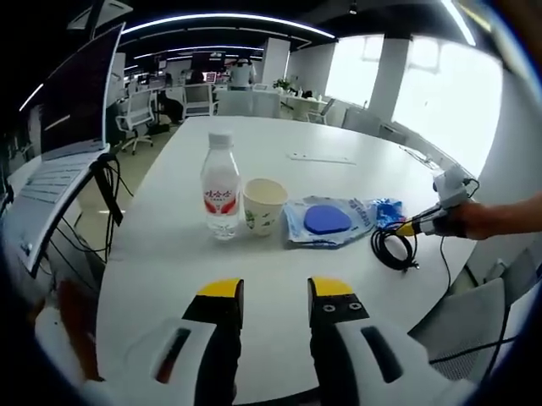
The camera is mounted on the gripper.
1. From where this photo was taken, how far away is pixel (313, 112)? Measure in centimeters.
299.9
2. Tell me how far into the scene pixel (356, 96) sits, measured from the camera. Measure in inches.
121.4
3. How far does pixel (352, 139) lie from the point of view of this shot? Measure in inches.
40.4
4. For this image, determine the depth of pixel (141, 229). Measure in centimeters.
26.4
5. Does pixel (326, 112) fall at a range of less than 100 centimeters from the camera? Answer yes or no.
no
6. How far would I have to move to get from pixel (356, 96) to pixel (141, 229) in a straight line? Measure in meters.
4.153
